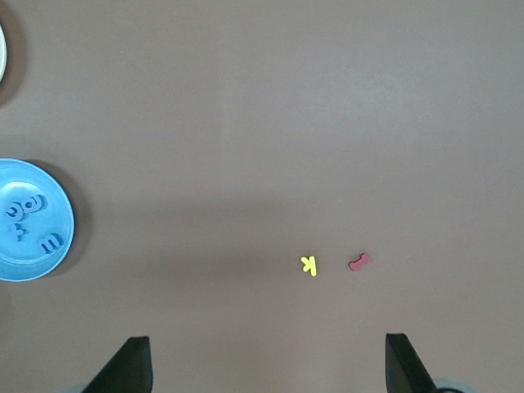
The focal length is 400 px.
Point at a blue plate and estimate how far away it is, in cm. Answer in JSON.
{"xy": [19, 221], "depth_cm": 64.1}
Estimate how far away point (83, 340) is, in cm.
67.9
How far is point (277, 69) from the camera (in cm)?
61.3
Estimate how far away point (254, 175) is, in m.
0.636
